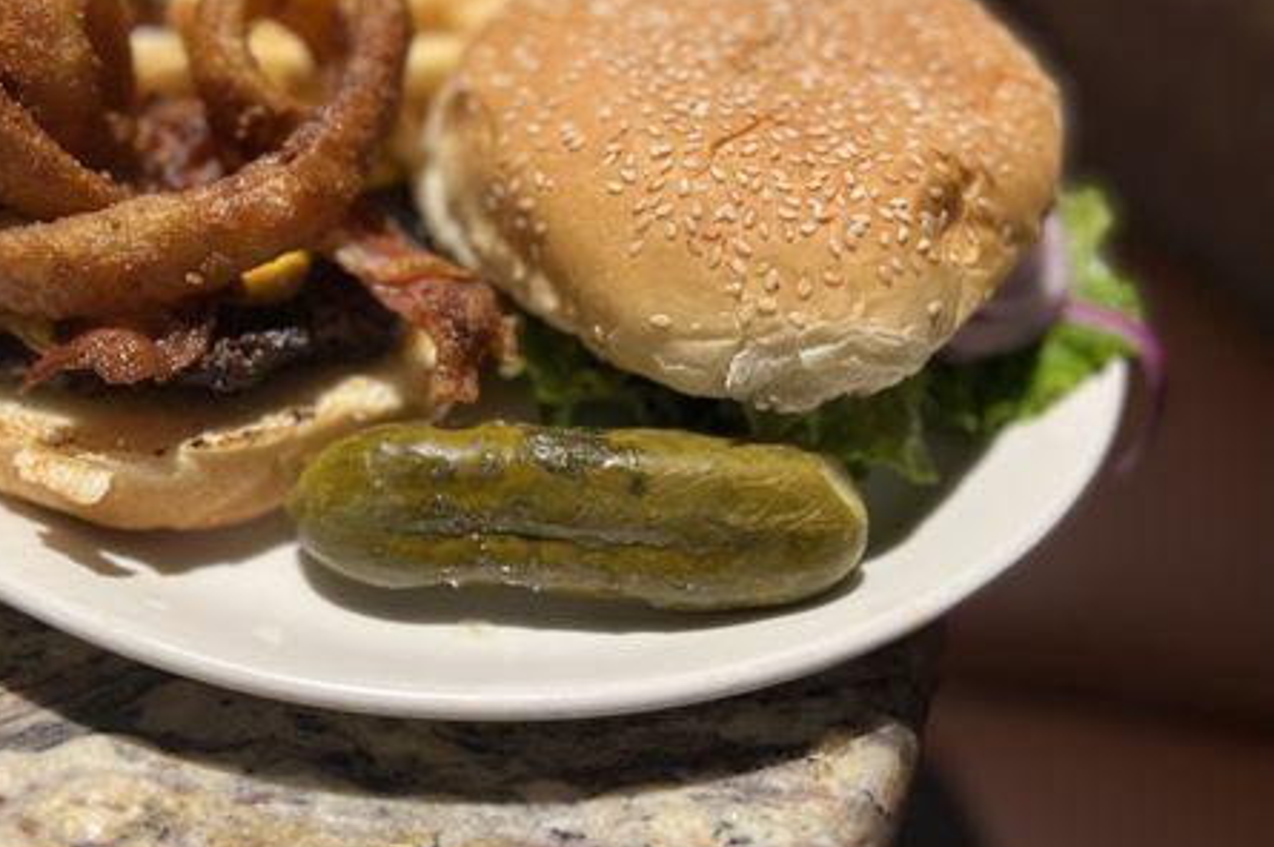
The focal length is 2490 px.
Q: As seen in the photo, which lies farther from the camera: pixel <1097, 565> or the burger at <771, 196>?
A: I'd go with pixel <1097, 565>.
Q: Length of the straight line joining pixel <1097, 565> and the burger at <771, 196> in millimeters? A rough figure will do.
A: 234 mm or so.
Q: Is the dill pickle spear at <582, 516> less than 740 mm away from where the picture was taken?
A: yep
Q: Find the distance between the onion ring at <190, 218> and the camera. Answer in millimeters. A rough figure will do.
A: 453 mm.
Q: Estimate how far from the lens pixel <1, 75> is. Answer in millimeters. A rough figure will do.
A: Depth: 456 mm.
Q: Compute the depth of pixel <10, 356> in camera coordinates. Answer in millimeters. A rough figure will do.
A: About 474 mm.
